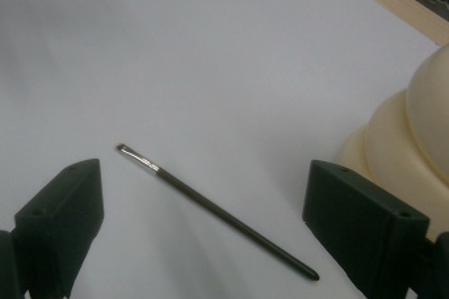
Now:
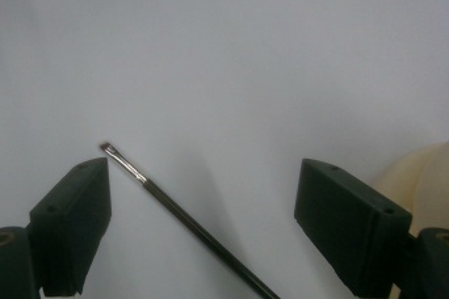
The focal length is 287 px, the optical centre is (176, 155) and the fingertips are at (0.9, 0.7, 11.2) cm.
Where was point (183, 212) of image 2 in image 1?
[198, 195]
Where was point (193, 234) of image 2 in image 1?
[211, 212]
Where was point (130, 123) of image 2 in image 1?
[140, 127]
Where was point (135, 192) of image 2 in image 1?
[149, 180]
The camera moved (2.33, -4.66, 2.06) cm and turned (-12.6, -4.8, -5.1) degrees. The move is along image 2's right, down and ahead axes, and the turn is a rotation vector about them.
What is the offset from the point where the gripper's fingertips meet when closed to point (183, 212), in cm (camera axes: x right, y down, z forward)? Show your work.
In image 1: (198, 195)
Lens distortion: small
With the camera's turn undone = (198, 195) rotated by (12.6, 4.8, 5.1) degrees = (221, 135)
Disparity in y = 135 - 212 = -77 px
Pixels from centre = 135 - 155 = -20 px
Depth = (focal length · move down - pixels from centre · move ahead) / disparity = (287 · (-4.66) - (-20) · 2.06) / (-77) = (-1337.42 - (-41.2)) / (-77) = -1296.22 / (-77) = 16.8 cm
Right of the camera = (x - centre x) · depth / focal length = (183 - 176) · 16.8 / 287 = 0.4 cm
Down from the camera = (y - centre y) · depth / focal length = (212 - 155) · 16.8 / 287 = 3.3 cm
Offset = (right, down, depth) - fingertips = (0.4, 3.3, 16.8) - (0.9, 0.7, 11.2) = (-0.5, 2.6, 5.6) cm
If I closed now, would that point be between the fingertips? no
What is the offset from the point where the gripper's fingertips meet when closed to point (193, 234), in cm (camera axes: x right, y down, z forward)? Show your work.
In image 1: (211, 212)
Lens distortion: small
With the camera's turn undone = (211, 212) rotated by (12.6, 4.8, 5.1) degrees = (232, 152)
Disparity in y = 152 - 234 = -82 px
Pixels from centre = 152 - 155 = -3 px
Depth = (focal length · move down - pixels from centre · move ahead) / disparity = (287 · (-4.66) - (-3) · 2.06) / (-82) = (-1337.42 - (-6.18)) / (-82) = -1331.24 / (-82) = 16.2 cm
Right of the camera = (x - centre x) · depth / focal length = (193 - 176) · 16.2 / 287 = 1.0 cm
Down from the camera = (y - centre y) · depth / focal length = (234 - 155) · 16.2 / 287 = 4.5 cm
Offset = (right, down, depth) - fingertips = (1.0, 4.5, 16.2) - (0.9, 0.7, 11.2) = (0.1, 3.8, 5.0) cm
If I closed now, would that point be between the fingertips? no
